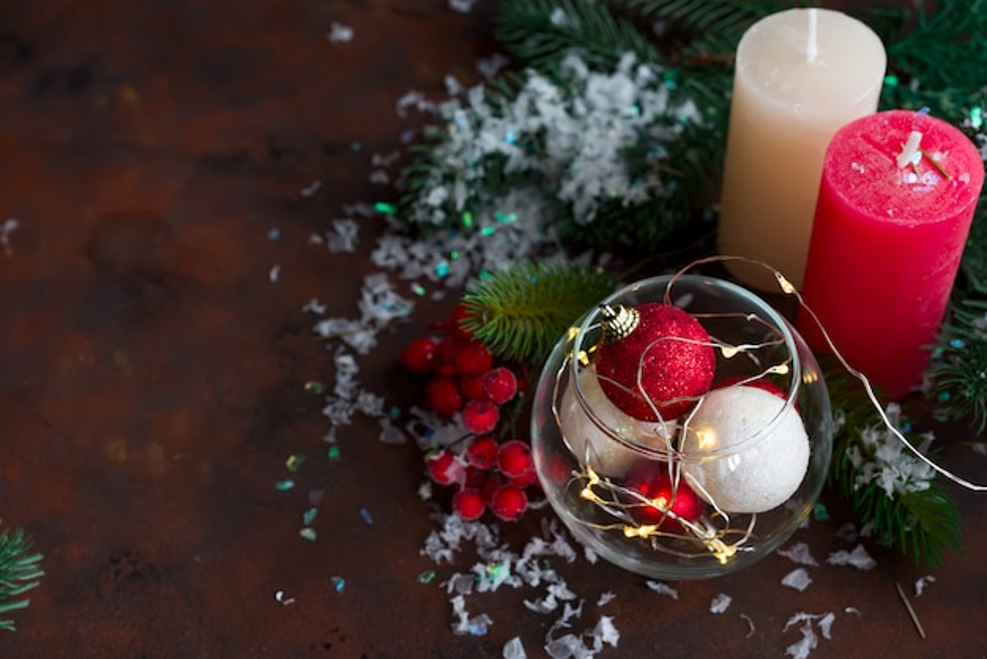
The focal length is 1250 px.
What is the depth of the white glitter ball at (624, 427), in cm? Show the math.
Edge pixels: (567, 383), (664, 451)
Physical size: about 5.9 cm
Size in the image = sqrt((664 - 567)^2 + (451 - 383)^2) = 118 px
Depth = focal length * physical size / size in the image = 1250 * 5.9 / 118 = 62.5 cm
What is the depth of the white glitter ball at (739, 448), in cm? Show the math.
Edge pixels: (746, 386), (746, 513)
Physical size: about 6.1 cm
Size in the image = 513 - 386 = 127 px
Depth = focal length * physical size / size in the image = 1250 * 6.1 / 127 = 60.0 cm
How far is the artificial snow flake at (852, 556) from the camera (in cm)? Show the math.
Edge pixels: (829, 555), (876, 563)
Physical size: about 2.7 cm
Size in the image = sqrt((876 - 829)^2 + (563 - 555)^2) = 48 px
Depth = focal length * physical size / size in the image = 1250 * 2.7 / 48 = 70.3 cm
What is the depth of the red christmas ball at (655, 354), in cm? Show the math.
Edge pixels: (595, 362), (716, 362)
Physical size: about 5.8 cm
Size in the image = 716 - 595 = 121 px
Depth = focal length * physical size / size in the image = 1250 * 5.8 / 121 = 59.9 cm
